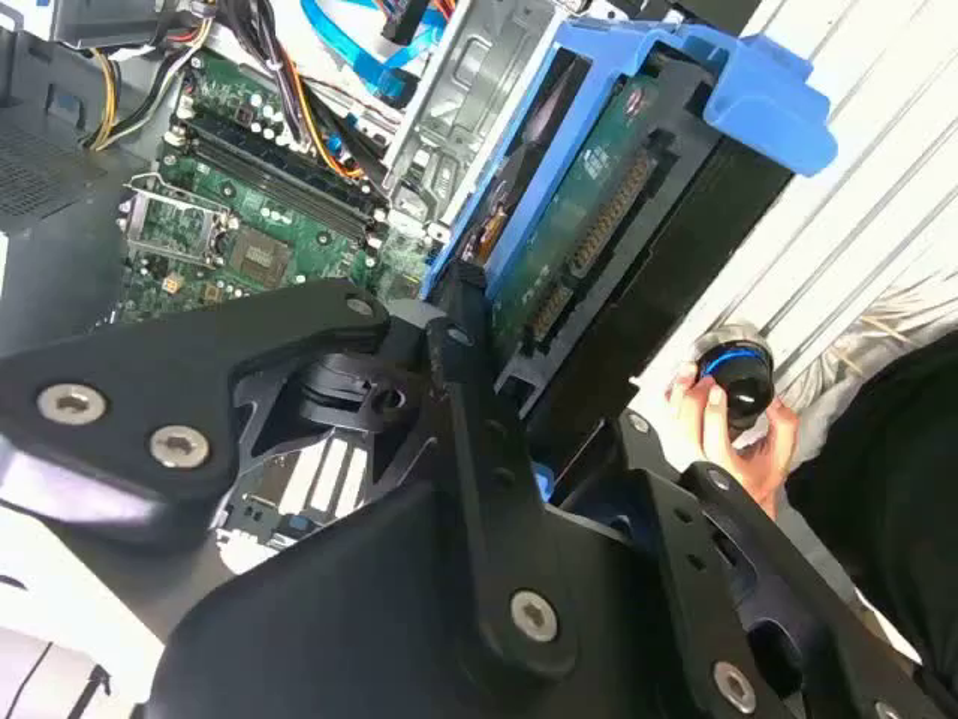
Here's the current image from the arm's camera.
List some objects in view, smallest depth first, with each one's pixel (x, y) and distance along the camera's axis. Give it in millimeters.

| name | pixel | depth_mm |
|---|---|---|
| green motherboard | [615, 162] | 105 |
| blue flat cable | [388, 84] | 227 |
| blue flat cable | [428, 38] | 314 |
| green motherboard | [199, 232] | 444 |

